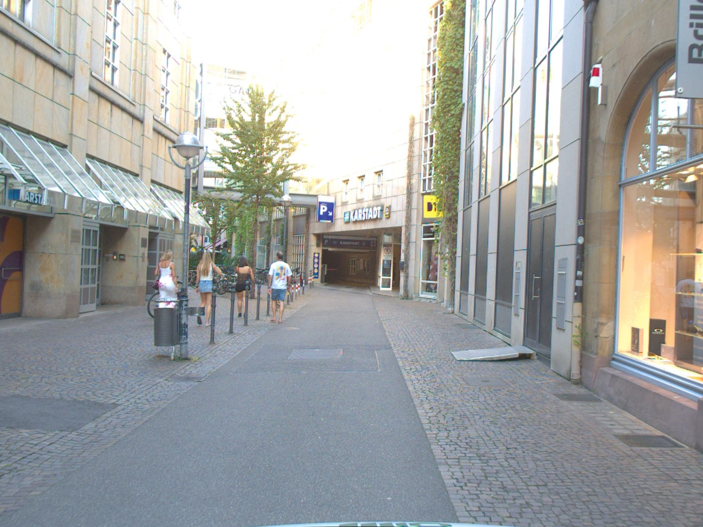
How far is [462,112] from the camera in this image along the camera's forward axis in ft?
73.9

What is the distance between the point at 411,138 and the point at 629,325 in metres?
24.5

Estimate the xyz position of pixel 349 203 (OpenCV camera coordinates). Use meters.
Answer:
(-0.10, -3.28, 40.34)

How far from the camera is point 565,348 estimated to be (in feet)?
33.0

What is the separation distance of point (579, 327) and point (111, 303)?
1632 centimetres

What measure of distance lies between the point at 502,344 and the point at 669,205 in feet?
16.7

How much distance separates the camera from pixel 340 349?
41.9ft

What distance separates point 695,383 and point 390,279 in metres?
40.3

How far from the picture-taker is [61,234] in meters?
16.7

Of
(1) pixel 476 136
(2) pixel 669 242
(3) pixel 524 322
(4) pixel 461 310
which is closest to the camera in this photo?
(2) pixel 669 242

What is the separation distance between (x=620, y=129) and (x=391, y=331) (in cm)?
846

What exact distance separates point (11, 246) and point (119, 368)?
7.57 metres

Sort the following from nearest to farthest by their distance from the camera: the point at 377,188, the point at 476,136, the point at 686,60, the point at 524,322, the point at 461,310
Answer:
1. the point at 686,60
2. the point at 524,322
3. the point at 476,136
4. the point at 461,310
5. the point at 377,188

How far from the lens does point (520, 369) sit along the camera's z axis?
417 inches

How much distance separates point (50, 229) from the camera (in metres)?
16.7

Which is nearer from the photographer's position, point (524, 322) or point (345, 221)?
point (524, 322)

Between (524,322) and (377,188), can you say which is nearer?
(524,322)

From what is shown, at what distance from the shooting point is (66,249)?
16689 millimetres

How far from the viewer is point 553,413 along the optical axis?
7.45 metres

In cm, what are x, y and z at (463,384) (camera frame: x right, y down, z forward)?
(145, 149, 914)

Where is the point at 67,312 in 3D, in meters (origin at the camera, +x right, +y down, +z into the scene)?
(-6.65, 1.09, 16.69)

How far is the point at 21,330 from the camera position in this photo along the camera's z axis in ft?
45.9

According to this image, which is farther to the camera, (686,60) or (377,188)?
(377,188)
